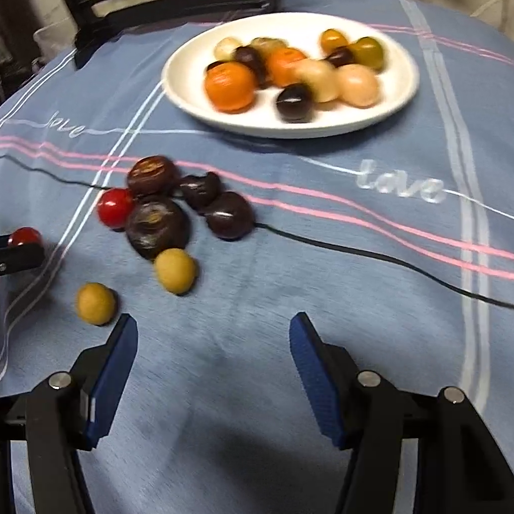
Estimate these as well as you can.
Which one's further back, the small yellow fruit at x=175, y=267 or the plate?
Looking at the small yellow fruit at x=175, y=267 and the plate, the one further back is the plate.

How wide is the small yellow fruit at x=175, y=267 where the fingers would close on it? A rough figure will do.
Width-wise, the small yellow fruit at x=175, y=267 comes in at 28 mm.

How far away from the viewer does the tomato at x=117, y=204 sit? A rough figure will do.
Judging by eye, the tomato at x=117, y=204 is 219 mm from the camera.

